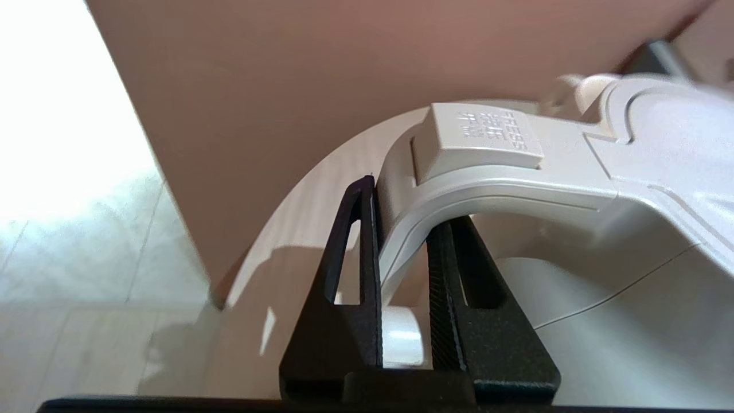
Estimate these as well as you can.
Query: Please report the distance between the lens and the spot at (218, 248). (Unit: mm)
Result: 782mm
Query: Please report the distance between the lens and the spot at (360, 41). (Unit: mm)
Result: 406mm
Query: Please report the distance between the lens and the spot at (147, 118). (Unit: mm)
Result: 488mm
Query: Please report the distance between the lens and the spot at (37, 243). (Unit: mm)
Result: 1027mm
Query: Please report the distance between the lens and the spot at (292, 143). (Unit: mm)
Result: 531mm
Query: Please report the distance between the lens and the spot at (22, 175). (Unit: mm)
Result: 1119mm
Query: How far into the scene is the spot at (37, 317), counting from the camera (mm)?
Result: 936mm
